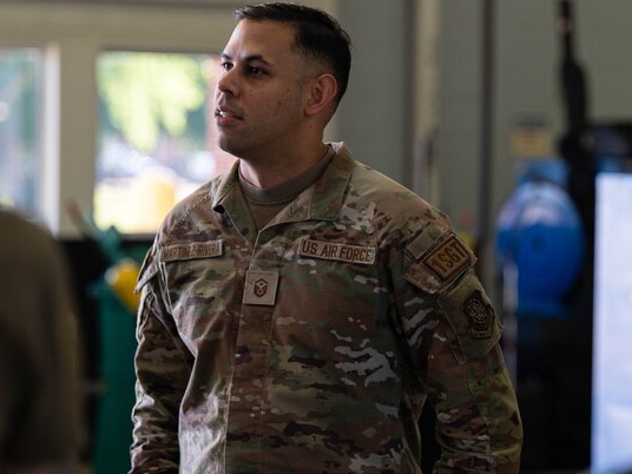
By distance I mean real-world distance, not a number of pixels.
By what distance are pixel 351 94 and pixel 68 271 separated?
7.50 ft

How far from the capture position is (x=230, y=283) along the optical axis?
15.0 ft

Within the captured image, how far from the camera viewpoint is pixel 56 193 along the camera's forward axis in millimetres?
13455

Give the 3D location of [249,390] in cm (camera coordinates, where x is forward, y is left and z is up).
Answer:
(441, 12, -27)

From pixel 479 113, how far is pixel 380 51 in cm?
76

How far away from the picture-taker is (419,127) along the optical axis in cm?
1442

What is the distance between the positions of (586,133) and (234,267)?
8.76m

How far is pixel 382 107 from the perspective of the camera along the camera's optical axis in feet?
48.0

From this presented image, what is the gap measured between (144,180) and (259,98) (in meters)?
9.07

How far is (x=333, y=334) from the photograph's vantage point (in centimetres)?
440

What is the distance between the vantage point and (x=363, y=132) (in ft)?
47.8

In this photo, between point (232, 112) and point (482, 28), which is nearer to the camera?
point (232, 112)

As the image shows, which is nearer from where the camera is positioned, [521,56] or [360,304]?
[360,304]

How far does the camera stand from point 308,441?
4.35 metres

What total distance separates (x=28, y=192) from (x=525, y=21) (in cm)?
337

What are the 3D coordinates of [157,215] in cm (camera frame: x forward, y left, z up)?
(1390, 86, 12)

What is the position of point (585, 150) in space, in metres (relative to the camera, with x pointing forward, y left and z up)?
(13.53, -1.43, 0.46)

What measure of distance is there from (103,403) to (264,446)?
799cm

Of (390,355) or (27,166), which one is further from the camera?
(27,166)

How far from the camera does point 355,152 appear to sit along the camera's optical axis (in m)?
14.7

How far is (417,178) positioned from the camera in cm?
1437
